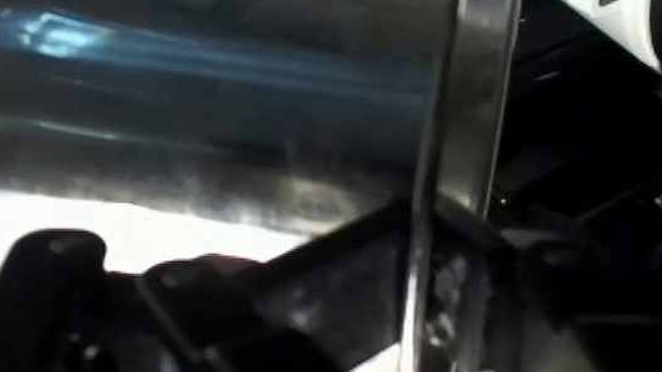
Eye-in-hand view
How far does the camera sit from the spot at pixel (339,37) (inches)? 5.6
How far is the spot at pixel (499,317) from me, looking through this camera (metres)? 0.127
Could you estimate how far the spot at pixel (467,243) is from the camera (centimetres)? 14.0
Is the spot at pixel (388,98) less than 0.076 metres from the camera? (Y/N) N
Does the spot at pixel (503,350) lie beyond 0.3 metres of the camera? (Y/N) N
